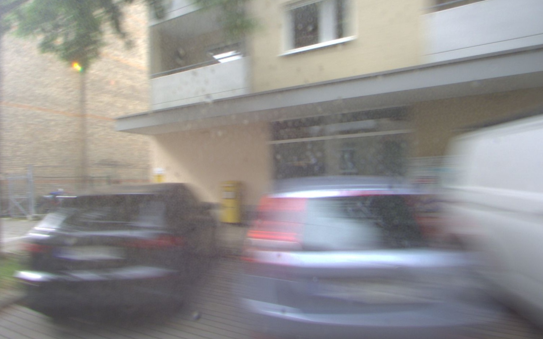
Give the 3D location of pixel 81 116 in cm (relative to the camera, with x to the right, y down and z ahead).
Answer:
(-1059, -282, 1930)

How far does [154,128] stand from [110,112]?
11243mm

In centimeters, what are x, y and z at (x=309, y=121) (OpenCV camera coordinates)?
(106, -130, 1028)

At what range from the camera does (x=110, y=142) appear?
20469mm

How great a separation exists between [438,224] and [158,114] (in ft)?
30.1

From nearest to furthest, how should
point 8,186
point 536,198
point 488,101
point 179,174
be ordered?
point 536,198
point 488,101
point 179,174
point 8,186

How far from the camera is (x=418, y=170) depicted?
322 inches

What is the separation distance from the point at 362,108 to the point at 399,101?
38.1 inches

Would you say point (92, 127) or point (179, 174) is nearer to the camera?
point (179, 174)

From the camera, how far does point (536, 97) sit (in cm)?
754

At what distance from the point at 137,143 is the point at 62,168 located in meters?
5.04

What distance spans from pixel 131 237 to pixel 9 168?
1680 cm

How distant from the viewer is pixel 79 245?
3.22 m

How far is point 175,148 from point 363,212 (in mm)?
9397

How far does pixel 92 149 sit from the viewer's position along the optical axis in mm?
19352

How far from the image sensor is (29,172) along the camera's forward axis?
551 inches

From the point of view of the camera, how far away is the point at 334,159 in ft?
31.0

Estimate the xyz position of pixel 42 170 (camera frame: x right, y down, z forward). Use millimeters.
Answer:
(-11586, 56, 17272)

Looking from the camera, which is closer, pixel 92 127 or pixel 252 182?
pixel 252 182

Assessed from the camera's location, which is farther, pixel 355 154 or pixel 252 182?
pixel 252 182

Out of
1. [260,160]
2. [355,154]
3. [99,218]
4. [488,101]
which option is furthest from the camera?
[260,160]

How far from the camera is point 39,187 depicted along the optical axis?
1709cm

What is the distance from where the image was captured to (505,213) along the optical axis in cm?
352
